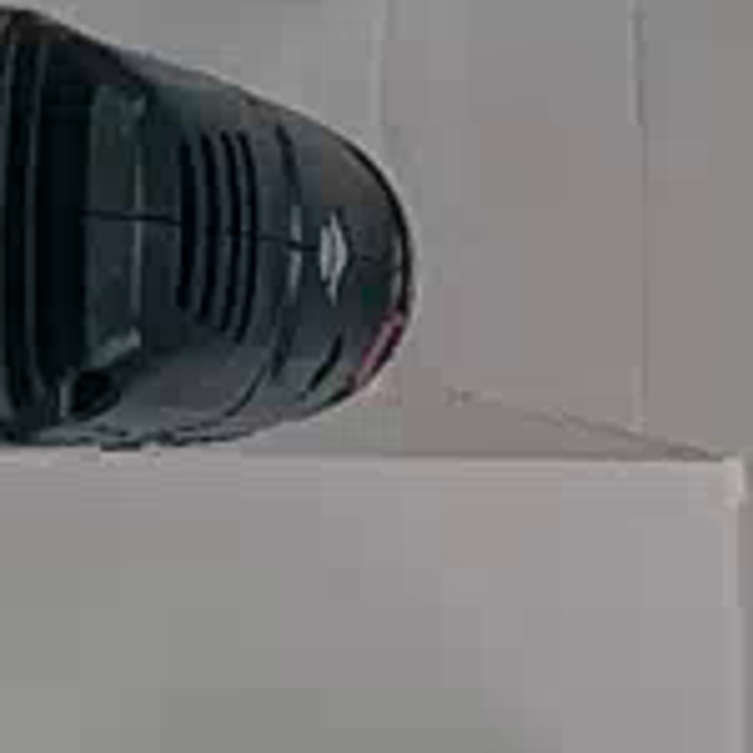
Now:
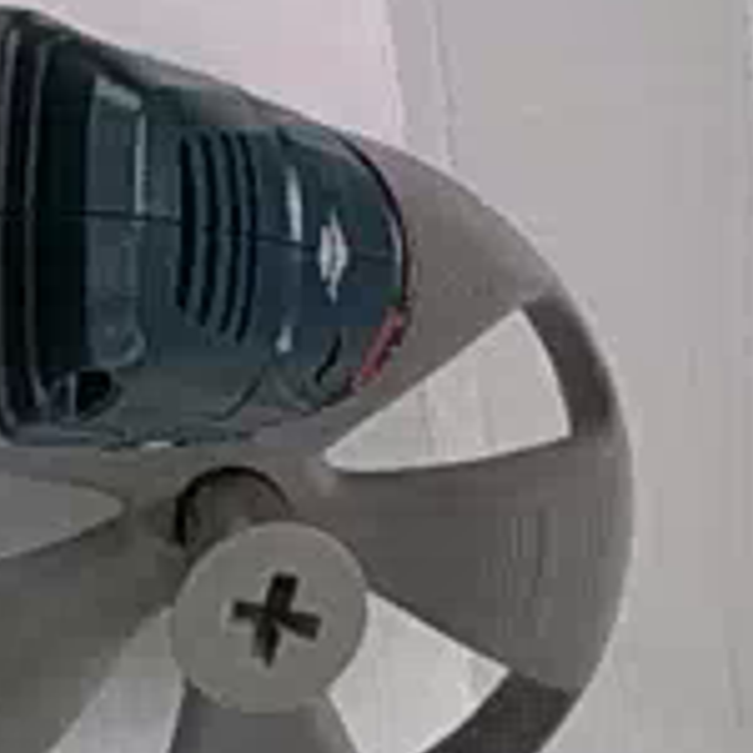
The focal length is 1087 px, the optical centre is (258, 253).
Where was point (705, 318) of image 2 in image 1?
out of view
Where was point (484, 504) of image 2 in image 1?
out of view
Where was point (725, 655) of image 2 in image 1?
out of view
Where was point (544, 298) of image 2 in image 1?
out of view
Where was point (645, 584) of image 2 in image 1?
out of view
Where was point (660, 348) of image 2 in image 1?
out of view
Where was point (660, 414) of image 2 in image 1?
out of view
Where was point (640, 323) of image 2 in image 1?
out of view
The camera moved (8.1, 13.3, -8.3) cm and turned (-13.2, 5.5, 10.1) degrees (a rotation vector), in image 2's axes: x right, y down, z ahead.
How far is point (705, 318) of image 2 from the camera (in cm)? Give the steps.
In image 1: out of view, so can't triangulate
Depth: about 114.1 cm
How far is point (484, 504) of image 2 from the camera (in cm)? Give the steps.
In image 1: out of view, so can't triangulate
Depth: about 38.3 cm
